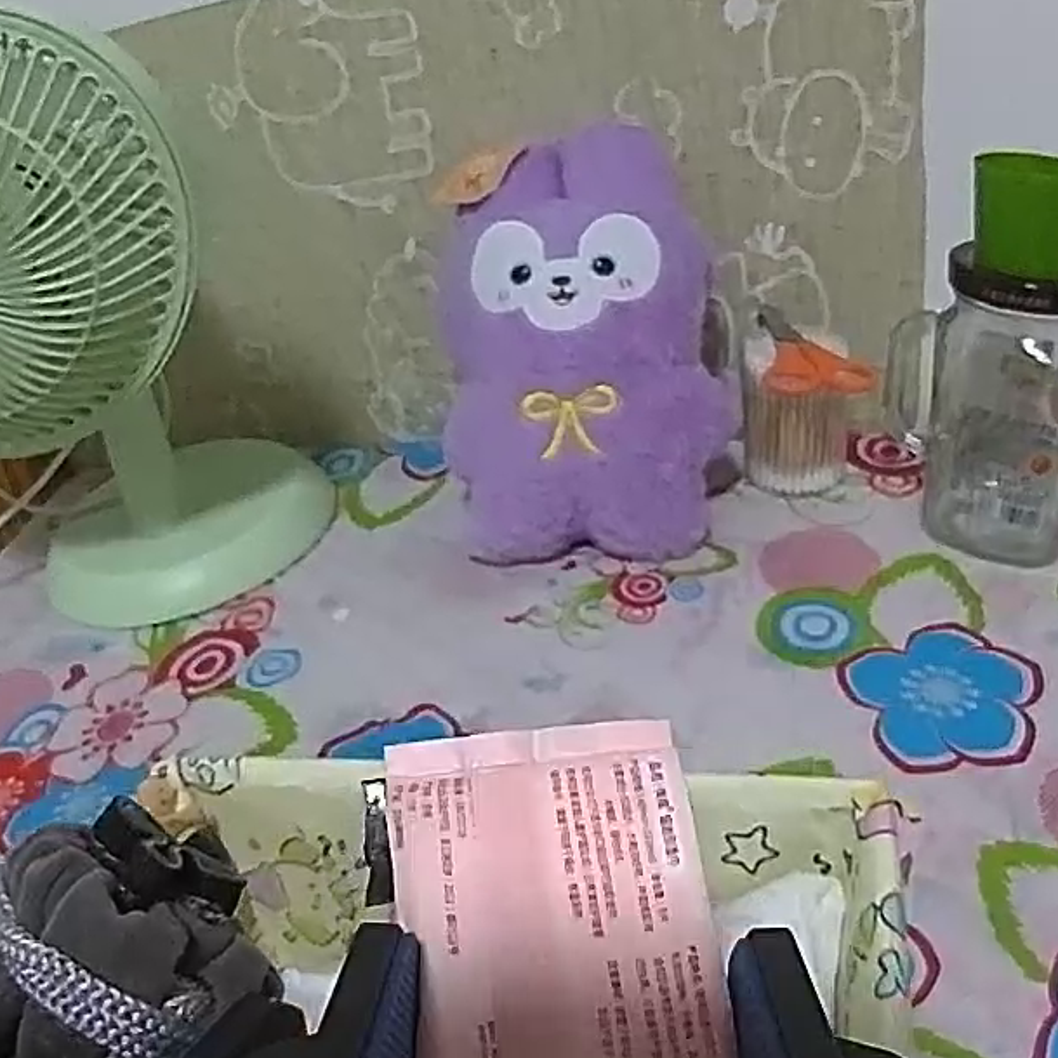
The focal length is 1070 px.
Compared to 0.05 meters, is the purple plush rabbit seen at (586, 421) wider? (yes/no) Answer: Yes.
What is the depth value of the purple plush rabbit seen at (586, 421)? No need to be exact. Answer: Approximately 47 centimeters.
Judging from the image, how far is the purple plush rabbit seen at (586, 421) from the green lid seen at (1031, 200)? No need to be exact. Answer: I get 22 centimeters.
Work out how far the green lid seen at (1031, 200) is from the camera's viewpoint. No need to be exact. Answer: Roughly 38 centimeters from the viewpoint.
